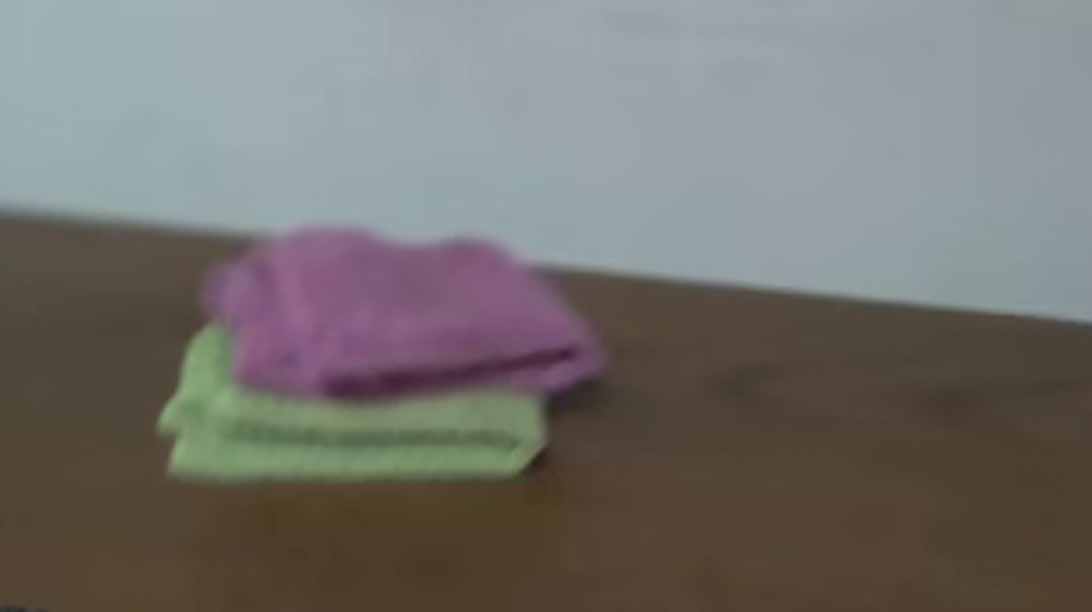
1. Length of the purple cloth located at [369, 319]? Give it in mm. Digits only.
164
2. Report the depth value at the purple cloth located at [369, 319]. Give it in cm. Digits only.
49.2
